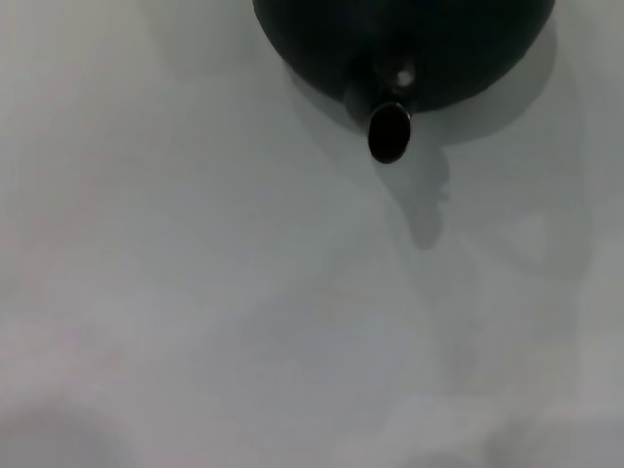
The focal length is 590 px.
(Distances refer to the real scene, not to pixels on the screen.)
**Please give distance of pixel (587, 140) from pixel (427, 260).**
9.7 centimeters.

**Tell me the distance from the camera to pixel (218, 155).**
26.5 centimeters.

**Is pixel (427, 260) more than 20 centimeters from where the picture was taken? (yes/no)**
Yes.

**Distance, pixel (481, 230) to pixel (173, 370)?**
14.4 centimeters.

